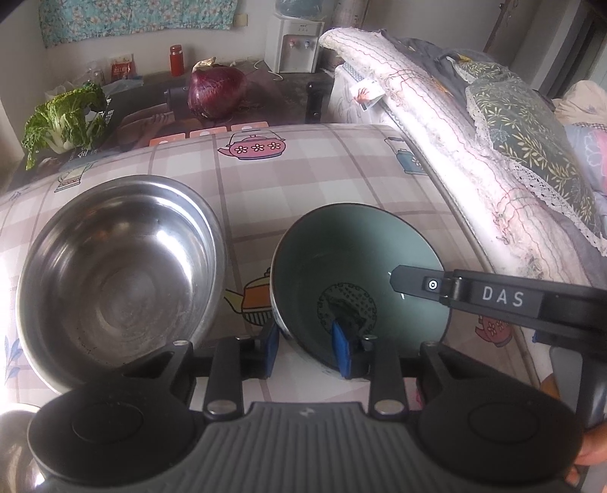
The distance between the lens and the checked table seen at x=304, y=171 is 27.9 cm.
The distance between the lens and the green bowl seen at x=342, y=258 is 19.4 cm.
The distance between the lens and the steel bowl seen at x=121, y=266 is 19.1 cm.
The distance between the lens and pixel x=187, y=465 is 3.9 cm.
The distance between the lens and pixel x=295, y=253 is 17.5 cm.
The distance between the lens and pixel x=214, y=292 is 15.0 cm.
